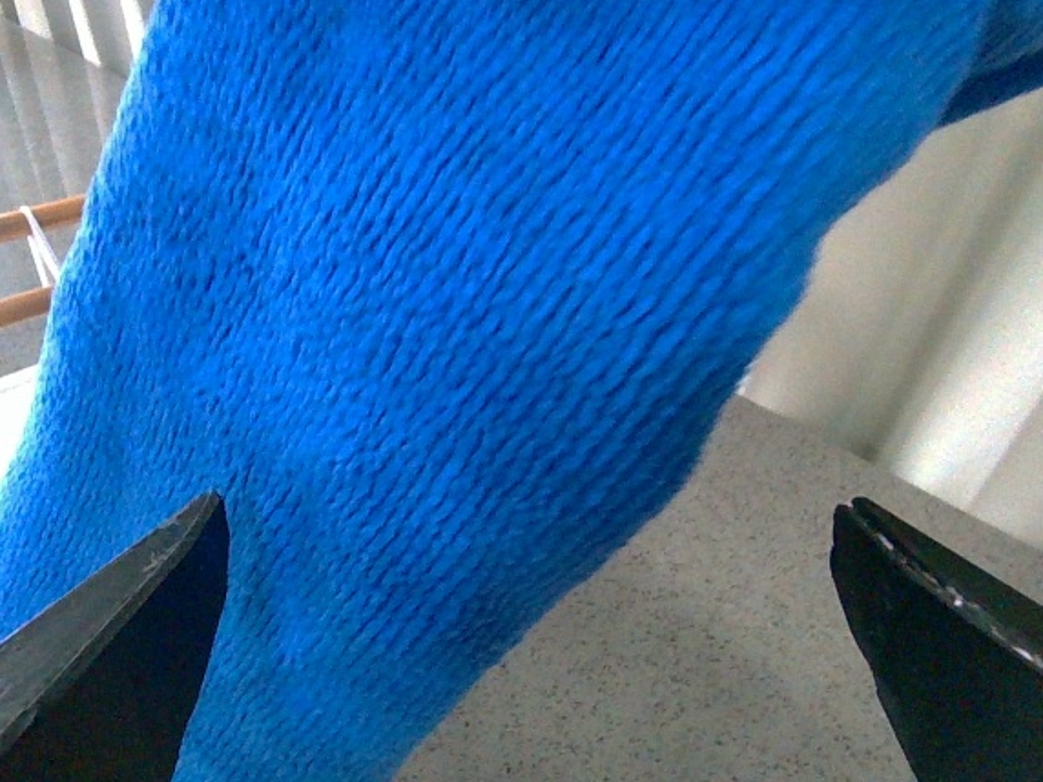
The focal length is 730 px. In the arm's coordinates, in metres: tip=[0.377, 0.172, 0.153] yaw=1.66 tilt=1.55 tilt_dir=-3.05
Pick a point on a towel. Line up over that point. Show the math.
Towel: at (478, 272)
Going straight down, the gripper lands at: (517, 516)
Gap right in the picture ≈ -0.008 m
Gap up in the picture ≈ 0.004 m
Picture right, in the arm's axes = (cos(yaw), sin(yaw)) = (cos(1.66), sin(1.66)) = (-0.089, 0.996)
Picture up, in the arm's axes = (-sin(yaw), cos(yaw)) = (-0.996, -0.089)
Move = gap right × picture right + gap up × picture up = -0.008 × (-0.089, 0.996) + 0.004 × (-0.996, -0.089) = (-0.003, -0.008) m
Target = tip + move = (0.377, 0.172) + (-0.003, -0.008) = (0.374, 0.164) m
Length of the move = √((-0.003)² + (-0.008)²) = 0.009 m
Lined up to begin with (within 0.02 m)? 0.009 < 0.02, so yes
